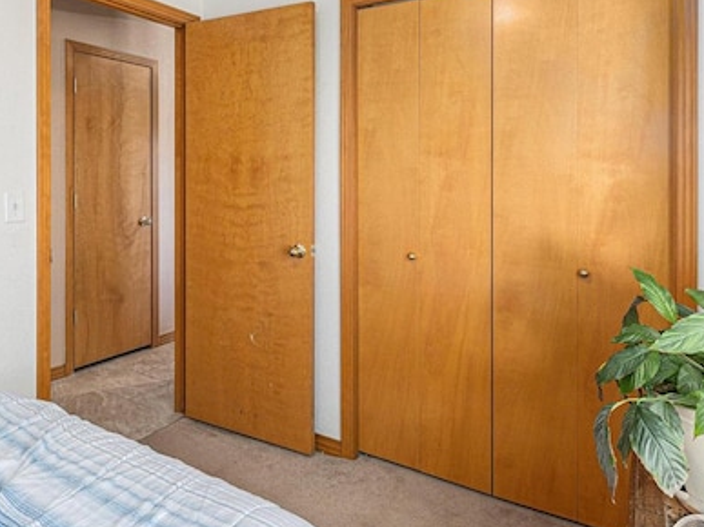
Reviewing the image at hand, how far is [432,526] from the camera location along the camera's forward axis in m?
2.18

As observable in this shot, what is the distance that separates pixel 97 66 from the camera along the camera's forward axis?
11.7 feet

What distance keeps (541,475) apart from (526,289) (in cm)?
72

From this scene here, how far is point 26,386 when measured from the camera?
2163 mm

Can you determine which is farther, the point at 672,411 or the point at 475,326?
the point at 475,326

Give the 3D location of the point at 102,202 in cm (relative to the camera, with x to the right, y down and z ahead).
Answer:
(-174, -43, 372)

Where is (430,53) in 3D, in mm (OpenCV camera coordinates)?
(325, -887, 2301)

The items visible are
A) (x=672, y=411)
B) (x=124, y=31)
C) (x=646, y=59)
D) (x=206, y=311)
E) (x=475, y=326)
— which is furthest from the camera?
(x=124, y=31)

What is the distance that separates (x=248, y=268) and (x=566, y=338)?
145 centimetres

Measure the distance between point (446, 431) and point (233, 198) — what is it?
1.45 m

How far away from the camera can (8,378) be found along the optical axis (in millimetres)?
2094

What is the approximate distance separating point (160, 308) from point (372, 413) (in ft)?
7.51

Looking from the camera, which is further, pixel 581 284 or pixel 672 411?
pixel 581 284

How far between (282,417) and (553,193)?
1594 mm

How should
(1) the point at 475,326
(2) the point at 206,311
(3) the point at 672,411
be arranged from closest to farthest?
(3) the point at 672,411 < (1) the point at 475,326 < (2) the point at 206,311

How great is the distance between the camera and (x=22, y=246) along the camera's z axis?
2.10m

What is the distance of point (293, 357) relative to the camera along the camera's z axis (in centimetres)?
267

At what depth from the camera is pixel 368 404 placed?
264 centimetres

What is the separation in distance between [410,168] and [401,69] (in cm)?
43

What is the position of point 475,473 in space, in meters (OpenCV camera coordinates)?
(0.50, 0.86, 2.41)

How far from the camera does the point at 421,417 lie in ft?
8.23

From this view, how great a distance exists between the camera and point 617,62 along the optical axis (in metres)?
1.98
